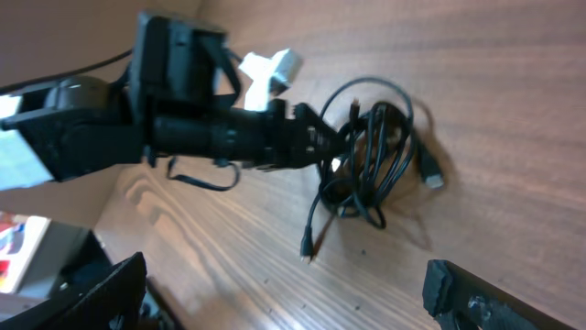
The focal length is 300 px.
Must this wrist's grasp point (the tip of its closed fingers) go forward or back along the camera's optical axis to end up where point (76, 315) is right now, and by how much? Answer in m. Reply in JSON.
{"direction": "back", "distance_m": 0.030}

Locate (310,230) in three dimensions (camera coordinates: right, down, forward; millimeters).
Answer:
(27, 85, 380)

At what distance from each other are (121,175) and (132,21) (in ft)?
1.440

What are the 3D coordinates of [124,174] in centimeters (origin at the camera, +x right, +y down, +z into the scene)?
(-47.6, 3.0, 85.1)

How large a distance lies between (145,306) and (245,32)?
1.971 feet

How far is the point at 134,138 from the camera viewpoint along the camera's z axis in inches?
9.44

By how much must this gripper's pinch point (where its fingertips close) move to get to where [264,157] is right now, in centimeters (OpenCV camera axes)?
(-2.6, -4.2, 20.3)

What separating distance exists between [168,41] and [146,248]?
0.531m

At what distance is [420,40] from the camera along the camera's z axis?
1.260ft

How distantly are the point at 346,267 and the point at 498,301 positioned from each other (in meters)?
0.290

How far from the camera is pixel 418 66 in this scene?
0.373 meters

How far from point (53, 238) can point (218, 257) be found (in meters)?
1.816

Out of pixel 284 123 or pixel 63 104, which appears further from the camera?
pixel 284 123

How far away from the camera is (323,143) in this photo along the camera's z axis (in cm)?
31.6

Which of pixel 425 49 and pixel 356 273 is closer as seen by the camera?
pixel 356 273

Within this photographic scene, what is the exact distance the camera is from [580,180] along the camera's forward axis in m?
0.242

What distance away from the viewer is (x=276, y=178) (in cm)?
46.2

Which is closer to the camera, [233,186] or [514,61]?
[514,61]

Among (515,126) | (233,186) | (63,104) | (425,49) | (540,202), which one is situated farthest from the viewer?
(233,186)

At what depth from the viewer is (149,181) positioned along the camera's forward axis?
0.734m

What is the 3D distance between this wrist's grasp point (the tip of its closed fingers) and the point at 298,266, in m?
0.304

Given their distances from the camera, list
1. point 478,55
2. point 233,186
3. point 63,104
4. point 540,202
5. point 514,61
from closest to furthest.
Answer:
point 63,104, point 540,202, point 514,61, point 478,55, point 233,186

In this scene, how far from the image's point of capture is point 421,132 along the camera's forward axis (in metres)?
0.341

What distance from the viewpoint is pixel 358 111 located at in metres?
0.370

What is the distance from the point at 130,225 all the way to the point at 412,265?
66.7 cm

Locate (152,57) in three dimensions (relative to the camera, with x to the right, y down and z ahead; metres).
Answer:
(-0.109, -0.085, 0.234)

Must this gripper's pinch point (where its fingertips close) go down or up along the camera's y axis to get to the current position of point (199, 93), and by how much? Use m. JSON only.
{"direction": "up", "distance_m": 0.096}
